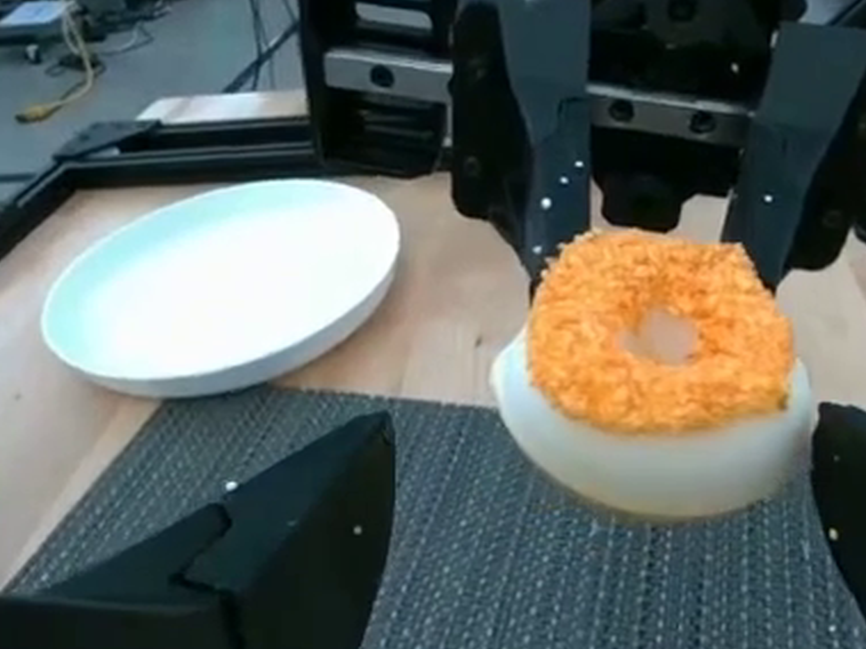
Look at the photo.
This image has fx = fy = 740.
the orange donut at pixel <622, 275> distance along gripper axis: 1.5cm
